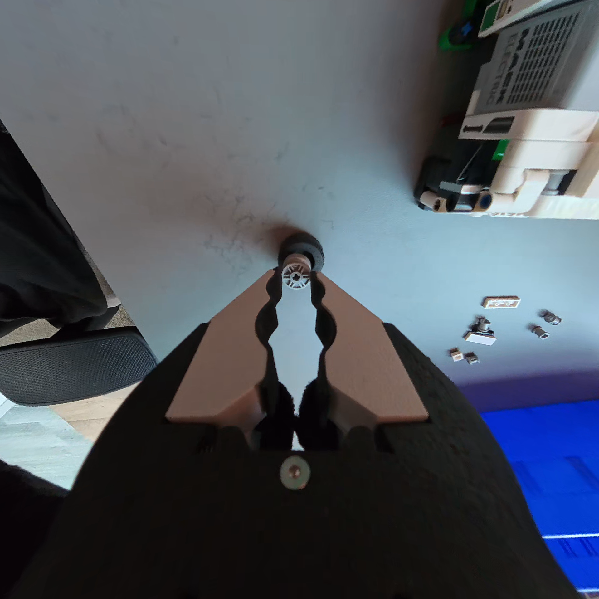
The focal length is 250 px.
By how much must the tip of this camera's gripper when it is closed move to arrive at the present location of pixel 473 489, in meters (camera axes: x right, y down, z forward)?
(0.036, 0.053, -0.102)

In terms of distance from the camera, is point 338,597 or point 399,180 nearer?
point 338,597

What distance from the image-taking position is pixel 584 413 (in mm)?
246

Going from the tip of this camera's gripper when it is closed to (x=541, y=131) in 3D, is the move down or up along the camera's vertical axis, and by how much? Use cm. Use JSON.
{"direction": "up", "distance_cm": 3.8}

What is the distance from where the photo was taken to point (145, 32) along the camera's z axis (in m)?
0.113

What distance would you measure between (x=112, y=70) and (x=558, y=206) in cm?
20.1

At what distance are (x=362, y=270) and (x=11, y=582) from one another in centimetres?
25.5

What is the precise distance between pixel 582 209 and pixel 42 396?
1.717 ft

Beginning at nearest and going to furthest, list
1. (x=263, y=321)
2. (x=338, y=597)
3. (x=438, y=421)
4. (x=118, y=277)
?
1. (x=338, y=597)
2. (x=438, y=421)
3. (x=263, y=321)
4. (x=118, y=277)

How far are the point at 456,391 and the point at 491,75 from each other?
0.377 ft

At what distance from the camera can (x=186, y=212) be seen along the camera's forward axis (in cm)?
15.7

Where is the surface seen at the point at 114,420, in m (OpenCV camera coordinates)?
(-0.046, 0.030, 0.062)

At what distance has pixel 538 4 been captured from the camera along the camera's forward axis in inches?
2.88

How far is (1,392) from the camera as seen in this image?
32.8cm

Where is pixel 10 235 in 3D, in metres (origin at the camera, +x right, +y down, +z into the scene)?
(-0.271, -0.060, 0.236)

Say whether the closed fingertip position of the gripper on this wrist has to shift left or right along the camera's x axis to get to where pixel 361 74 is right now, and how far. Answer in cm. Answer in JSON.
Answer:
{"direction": "right", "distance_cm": 3.1}

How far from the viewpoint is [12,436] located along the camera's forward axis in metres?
1.644

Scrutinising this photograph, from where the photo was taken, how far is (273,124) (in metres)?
0.132

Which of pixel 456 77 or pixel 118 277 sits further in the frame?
pixel 118 277

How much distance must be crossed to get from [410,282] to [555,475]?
0.676ft

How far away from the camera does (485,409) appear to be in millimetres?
268

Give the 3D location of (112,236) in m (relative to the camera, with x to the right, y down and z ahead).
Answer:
(-0.123, -0.041, 0.165)

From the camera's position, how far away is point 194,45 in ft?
0.380

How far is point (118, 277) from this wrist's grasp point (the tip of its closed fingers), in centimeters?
13.3

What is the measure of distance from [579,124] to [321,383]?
113mm

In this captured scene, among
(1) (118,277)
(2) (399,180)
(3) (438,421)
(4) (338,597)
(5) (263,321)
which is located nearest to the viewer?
(4) (338,597)

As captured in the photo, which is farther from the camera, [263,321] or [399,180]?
[399,180]
